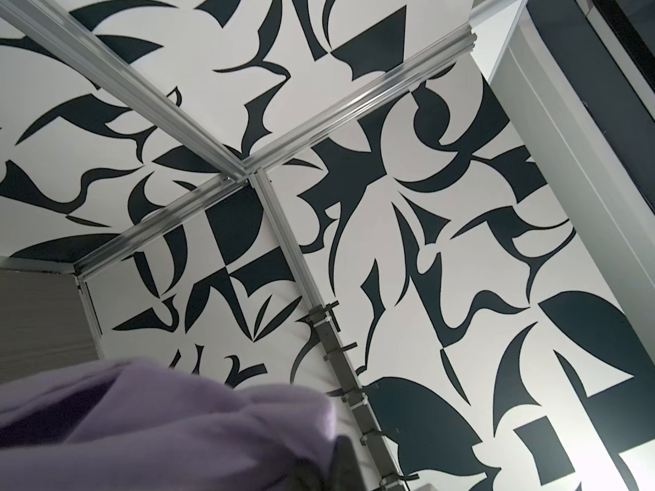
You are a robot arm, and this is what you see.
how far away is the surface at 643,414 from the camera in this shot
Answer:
About 58.6 cm.
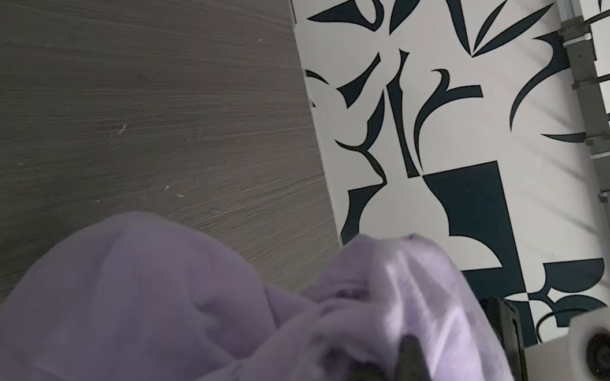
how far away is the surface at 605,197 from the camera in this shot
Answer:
About 45.7 cm.
